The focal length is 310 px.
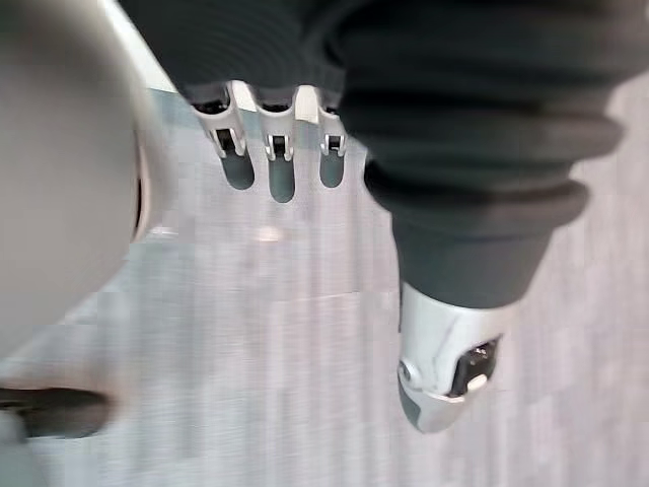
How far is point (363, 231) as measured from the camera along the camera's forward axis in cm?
77.4

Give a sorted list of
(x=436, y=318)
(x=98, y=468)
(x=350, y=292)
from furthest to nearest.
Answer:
(x=350, y=292), (x=98, y=468), (x=436, y=318)

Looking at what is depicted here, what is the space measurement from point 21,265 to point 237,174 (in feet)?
0.383

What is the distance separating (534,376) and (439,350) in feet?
4.189

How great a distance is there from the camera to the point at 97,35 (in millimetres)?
183

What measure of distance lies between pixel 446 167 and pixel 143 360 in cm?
62.7

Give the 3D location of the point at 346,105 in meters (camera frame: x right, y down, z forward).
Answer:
(0.002, -0.026, 0.055)

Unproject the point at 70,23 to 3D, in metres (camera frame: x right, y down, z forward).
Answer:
(-0.137, -0.119, 0.159)

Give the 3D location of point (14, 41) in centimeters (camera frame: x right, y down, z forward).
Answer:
(-13.7, -9.1, 12.8)

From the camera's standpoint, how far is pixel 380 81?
49 mm

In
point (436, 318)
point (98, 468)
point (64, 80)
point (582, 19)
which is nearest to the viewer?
point (582, 19)

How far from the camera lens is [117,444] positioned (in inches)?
20.15

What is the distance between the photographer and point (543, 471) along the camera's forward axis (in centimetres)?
107.8

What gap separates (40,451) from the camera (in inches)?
18.40

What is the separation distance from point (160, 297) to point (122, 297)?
5.7 cm

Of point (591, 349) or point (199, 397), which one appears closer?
point (199, 397)

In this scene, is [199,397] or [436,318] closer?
[436,318]

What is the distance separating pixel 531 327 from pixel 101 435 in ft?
4.083

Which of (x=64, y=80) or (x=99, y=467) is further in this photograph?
(x=99, y=467)

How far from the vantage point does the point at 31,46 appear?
0.136 metres

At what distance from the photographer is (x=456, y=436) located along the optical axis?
88.6 cm

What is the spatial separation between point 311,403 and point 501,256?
0.702 metres

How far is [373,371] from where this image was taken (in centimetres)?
76.2
